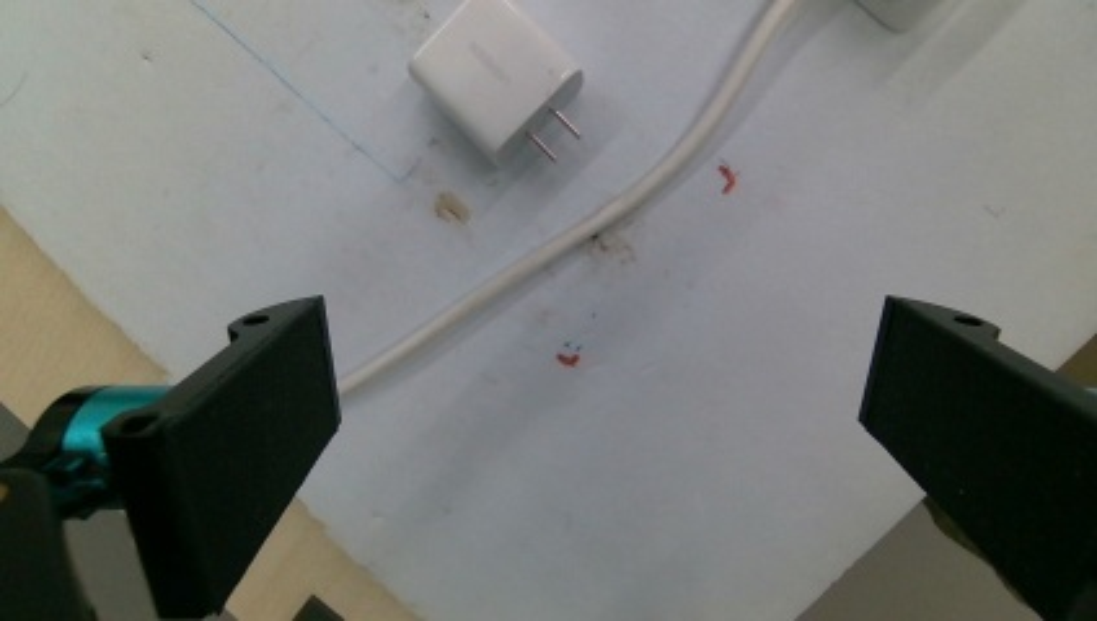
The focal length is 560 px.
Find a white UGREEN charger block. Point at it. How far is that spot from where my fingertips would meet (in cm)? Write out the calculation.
Where the fingertips would meet: pixel (596, 347), depth ≈ 11.4 cm
White UGREEN charger block: pixel (500, 76), depth ≈ 20.5 cm
Ahead = object depth - fingertip depth = 20.5 - 11.4 = 9.1 cm
Right of the fingertips ≈ -2.7 cm
Down from the fingertips ≈ -9.3 cm
Total distance = √(ahead² + right² + down²) = √(9.1² + (-2.7)² + (-9.3)²) = 13.3 cm
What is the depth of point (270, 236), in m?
0.24
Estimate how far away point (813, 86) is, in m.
0.22
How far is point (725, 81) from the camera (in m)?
0.22
